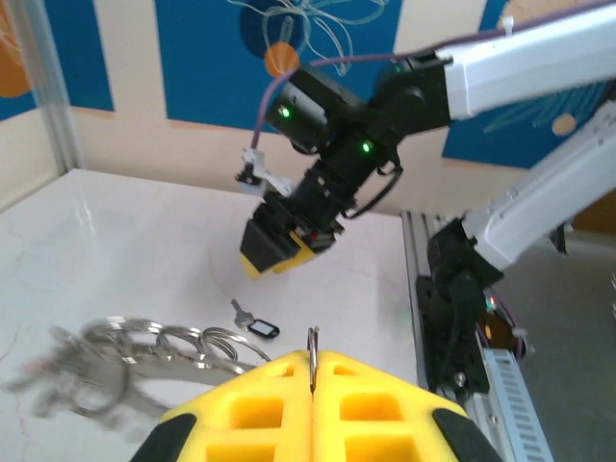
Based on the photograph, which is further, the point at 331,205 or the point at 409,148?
the point at 409,148

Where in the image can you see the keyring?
(182, 342)

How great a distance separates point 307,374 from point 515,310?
22.87 inches

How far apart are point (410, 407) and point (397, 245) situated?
24.65 inches

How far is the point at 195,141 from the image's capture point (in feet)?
2.531

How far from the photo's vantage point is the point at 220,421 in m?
0.063

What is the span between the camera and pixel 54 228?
0.630m

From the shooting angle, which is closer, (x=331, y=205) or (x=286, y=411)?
(x=286, y=411)

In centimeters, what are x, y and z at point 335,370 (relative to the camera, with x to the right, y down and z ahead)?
(0.6, 3.0, 8.1)

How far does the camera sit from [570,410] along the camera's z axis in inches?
16.94

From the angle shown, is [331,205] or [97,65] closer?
[331,205]

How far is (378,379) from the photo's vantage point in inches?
2.95

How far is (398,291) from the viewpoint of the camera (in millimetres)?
575

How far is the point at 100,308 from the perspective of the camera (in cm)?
49.6

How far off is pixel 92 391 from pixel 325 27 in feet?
2.010

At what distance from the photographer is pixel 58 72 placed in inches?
28.80

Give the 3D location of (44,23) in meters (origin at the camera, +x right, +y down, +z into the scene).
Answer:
(-0.482, -0.378, 0.686)

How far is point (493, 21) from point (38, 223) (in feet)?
2.667
